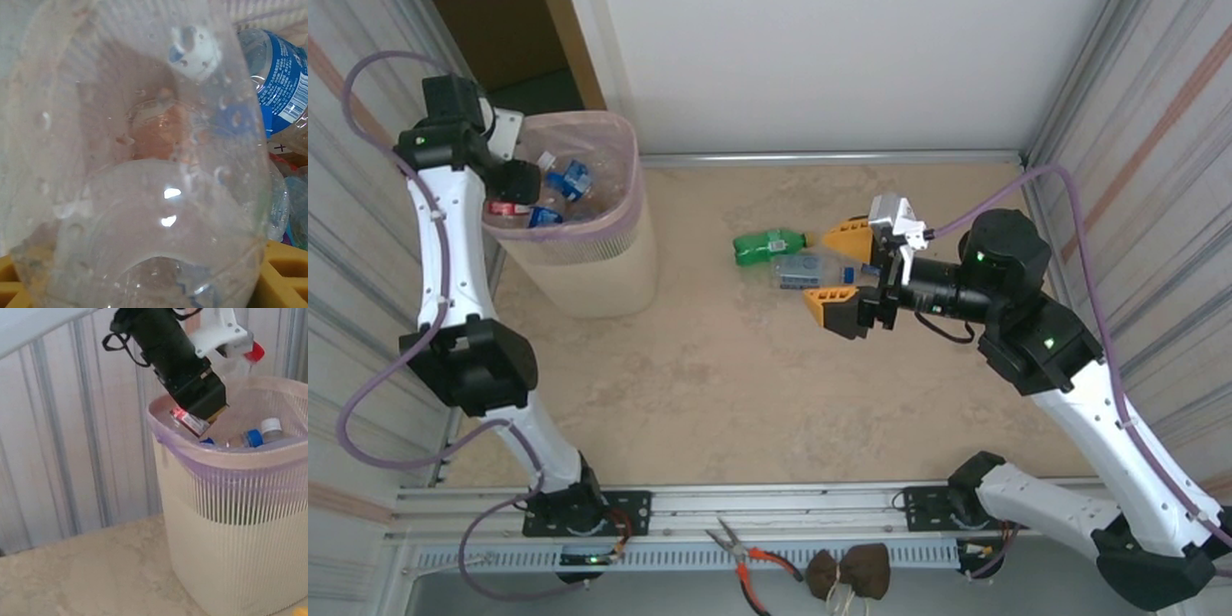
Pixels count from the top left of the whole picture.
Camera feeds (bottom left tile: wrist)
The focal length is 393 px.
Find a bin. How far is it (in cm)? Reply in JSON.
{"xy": [260, 536], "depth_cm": 49.3}
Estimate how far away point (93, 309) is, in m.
0.404
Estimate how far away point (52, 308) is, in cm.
38.2
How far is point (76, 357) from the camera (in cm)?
71.9
